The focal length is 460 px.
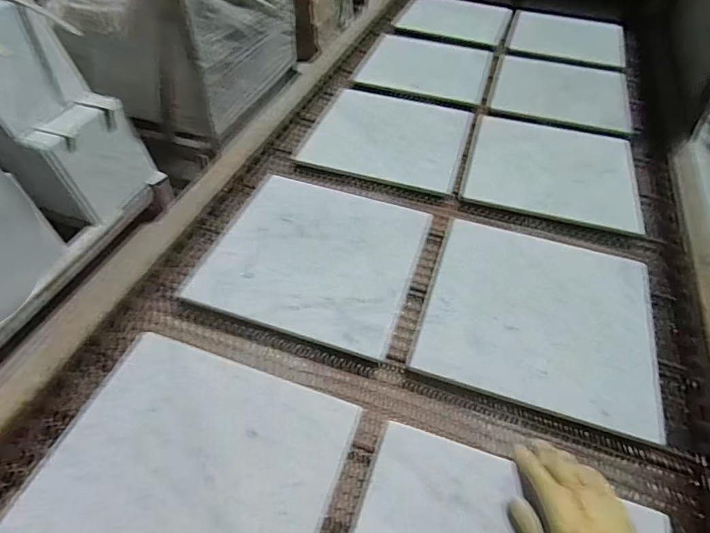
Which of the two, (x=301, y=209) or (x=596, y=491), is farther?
(x=301, y=209)

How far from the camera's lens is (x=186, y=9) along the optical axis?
56.25 inches

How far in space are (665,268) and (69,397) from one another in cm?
86.5

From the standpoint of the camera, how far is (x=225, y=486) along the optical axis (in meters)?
0.486

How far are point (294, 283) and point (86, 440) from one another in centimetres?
31.4

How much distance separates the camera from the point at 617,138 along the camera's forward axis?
0.952m

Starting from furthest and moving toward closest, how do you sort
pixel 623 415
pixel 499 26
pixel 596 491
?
pixel 499 26 > pixel 623 415 > pixel 596 491

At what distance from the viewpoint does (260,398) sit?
544 mm

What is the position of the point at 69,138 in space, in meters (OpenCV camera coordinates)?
(-0.857, -0.385, 1.384)

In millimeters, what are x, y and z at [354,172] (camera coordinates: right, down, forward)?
(-1, -179, 875)

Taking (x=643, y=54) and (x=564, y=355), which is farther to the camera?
(x=643, y=54)

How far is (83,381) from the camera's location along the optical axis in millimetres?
576

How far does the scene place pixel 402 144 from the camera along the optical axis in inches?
35.93

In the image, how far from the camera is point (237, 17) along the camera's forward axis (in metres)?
1.700

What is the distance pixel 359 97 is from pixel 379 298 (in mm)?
564

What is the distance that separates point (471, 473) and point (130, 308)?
19.21 inches

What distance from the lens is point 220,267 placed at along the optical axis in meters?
0.683

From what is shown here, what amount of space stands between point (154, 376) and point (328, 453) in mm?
232

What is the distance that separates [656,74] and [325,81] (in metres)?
0.800

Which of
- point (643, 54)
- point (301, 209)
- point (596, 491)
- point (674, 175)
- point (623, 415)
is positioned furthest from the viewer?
point (643, 54)

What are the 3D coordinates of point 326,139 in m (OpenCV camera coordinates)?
(-0.058, -0.255, 0.925)

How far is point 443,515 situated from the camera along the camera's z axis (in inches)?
18.32
